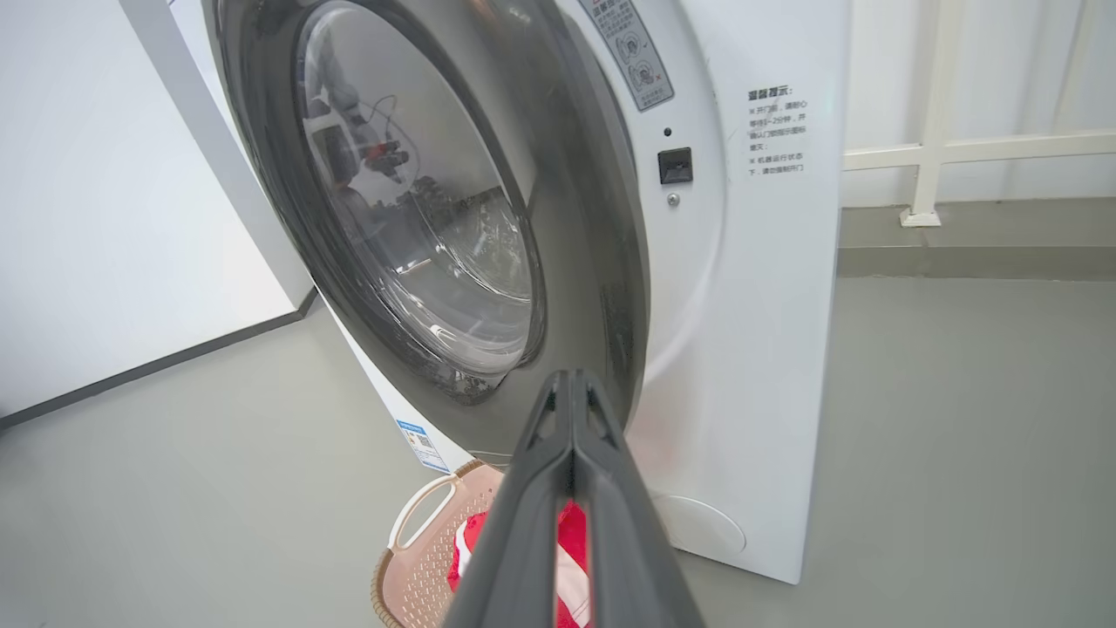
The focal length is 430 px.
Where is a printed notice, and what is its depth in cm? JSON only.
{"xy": [777, 107], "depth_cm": 23.9}
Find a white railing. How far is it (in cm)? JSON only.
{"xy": [939, 151], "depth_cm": 92.9}
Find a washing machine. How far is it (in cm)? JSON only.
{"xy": [664, 145], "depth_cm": 29.7}
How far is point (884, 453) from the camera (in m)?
0.617
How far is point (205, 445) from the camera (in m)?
1.116
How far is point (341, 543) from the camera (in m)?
0.723
